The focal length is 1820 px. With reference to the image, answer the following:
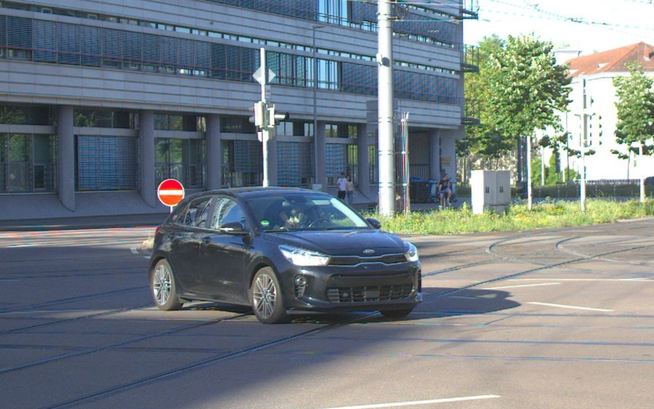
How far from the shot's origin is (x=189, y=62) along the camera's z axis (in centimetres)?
7401

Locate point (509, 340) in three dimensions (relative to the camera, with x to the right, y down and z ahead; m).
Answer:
(1.69, 1.25, 16.82)

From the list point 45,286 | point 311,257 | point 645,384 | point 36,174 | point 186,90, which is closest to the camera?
point 645,384

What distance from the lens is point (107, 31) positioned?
224 ft

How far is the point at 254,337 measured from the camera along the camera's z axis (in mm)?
17612

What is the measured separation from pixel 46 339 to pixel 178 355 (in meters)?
2.19

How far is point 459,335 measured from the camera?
17.4 meters

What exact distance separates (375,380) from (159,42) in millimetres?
59148

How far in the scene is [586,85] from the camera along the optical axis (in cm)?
6000

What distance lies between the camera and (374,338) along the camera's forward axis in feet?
57.0

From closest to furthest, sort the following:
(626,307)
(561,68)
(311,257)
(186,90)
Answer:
(311,257) → (626,307) → (561,68) → (186,90)

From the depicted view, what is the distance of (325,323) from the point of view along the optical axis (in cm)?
1899

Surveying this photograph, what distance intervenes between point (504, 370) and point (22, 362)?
408 cm

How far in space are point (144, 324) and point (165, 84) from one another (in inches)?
2136

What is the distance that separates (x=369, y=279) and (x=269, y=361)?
4101 millimetres

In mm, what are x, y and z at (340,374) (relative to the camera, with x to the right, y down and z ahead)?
(104, 1320, 14269)

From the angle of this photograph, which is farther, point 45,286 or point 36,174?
point 36,174

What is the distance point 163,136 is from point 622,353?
193 feet

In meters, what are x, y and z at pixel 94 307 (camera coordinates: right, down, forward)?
(-2.77, 1.22, 21.71)

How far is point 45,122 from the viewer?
2627 inches

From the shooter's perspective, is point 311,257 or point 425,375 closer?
point 425,375

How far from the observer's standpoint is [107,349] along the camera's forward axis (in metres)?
16.6

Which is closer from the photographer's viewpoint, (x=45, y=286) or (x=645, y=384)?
(x=645, y=384)
